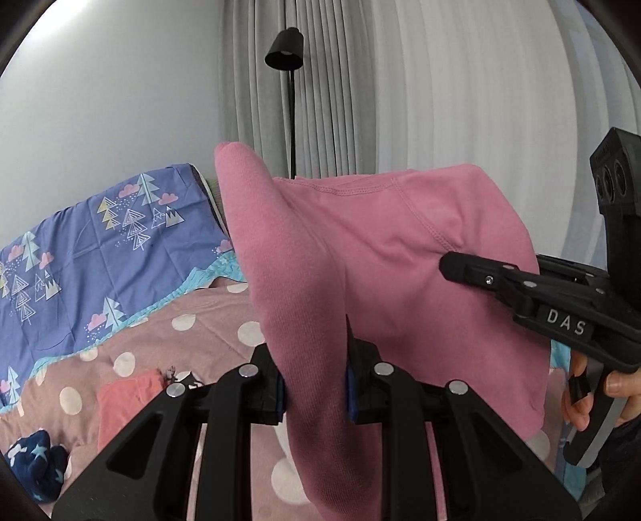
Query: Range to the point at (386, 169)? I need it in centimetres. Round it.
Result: 82 cm
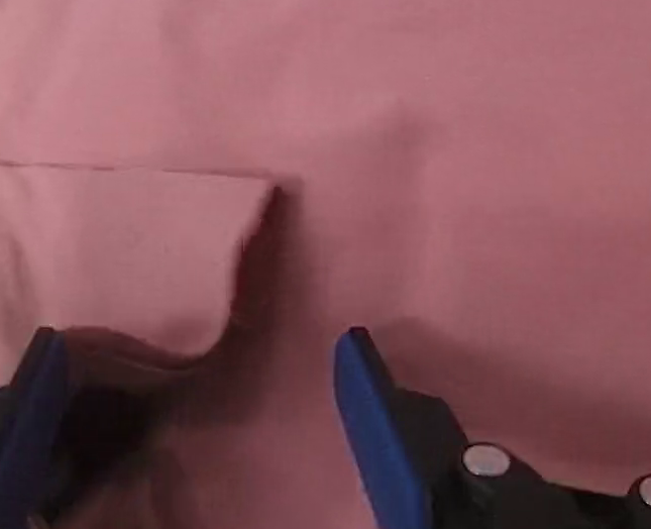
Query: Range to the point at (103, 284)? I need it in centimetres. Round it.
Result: 16 cm
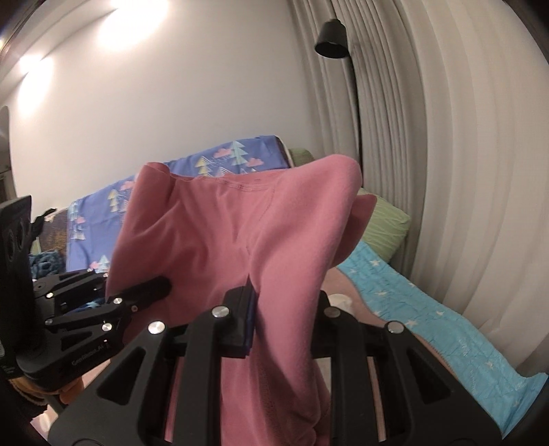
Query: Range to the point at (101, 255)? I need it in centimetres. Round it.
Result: 93 cm
